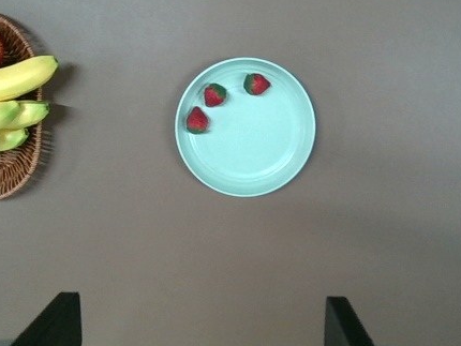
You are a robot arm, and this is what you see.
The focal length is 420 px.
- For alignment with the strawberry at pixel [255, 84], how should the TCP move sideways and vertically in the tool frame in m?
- 0.045 m to the right, 0.134 m up
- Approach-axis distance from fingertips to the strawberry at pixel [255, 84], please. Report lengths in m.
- 0.420 m
